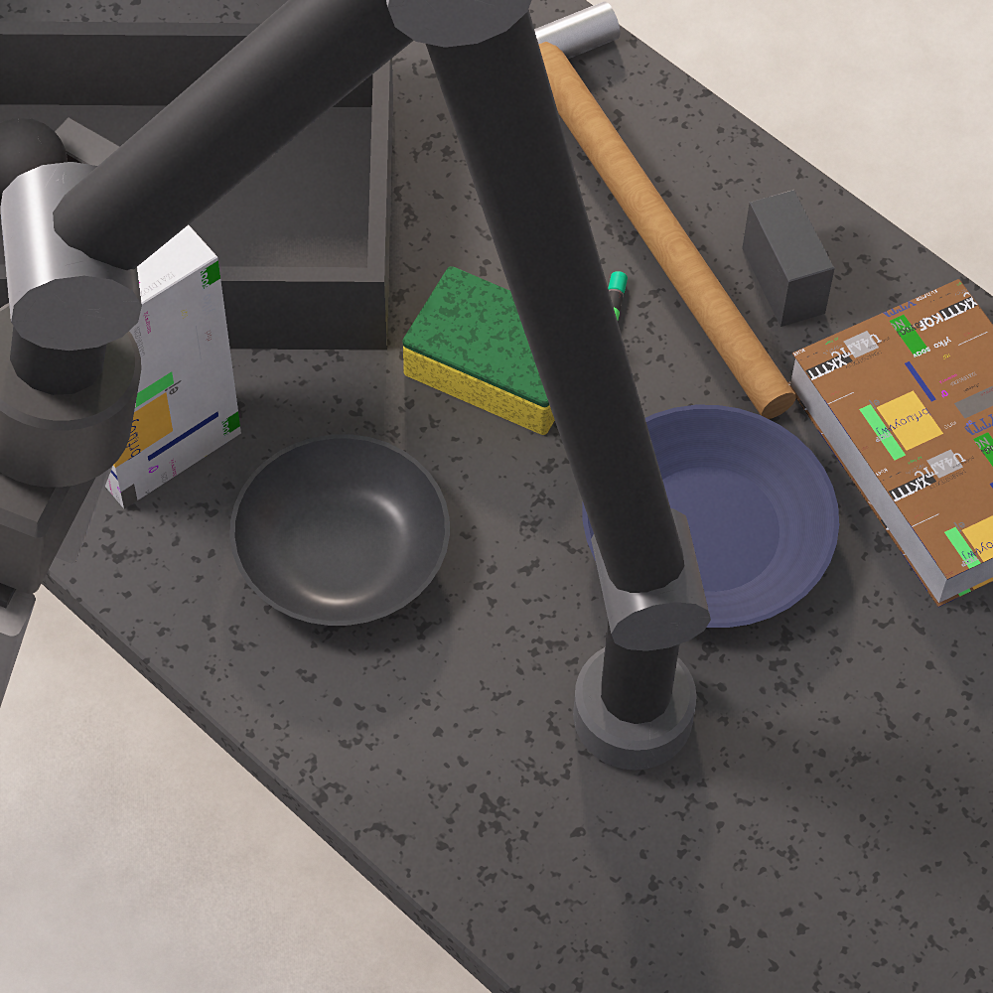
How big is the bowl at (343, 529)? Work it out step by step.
Real size ≈ 12.9 cm
Edge pixels: (230, 529), (449, 529)
Size in the image = 449 - 230 = 219 px
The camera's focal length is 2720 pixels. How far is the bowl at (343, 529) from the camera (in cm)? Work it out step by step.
Depth = focal length · real size / size in the image = 2720 · 12.9 / 219 = 160.2 cm
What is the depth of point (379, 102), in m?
1.71
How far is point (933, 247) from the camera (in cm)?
255.9
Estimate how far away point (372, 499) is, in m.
1.65
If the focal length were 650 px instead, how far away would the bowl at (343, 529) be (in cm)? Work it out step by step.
Depth = focal length · real size / size in the image = 650 · 12.9 / 219 = 38.3 cm
